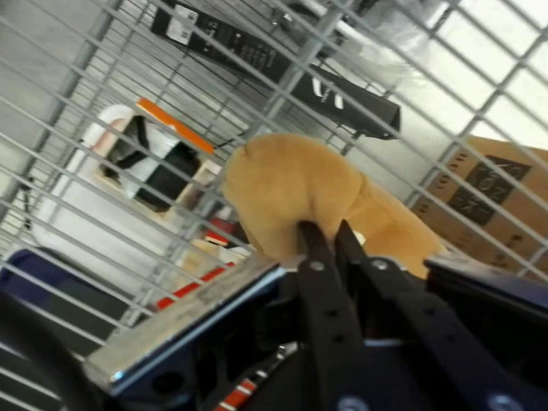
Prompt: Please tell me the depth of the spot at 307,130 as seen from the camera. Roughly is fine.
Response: About 90 centimeters.

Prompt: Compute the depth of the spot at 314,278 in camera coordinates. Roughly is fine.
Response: About 12 centimeters.

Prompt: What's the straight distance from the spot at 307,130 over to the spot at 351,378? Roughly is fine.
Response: About 84 centimeters.

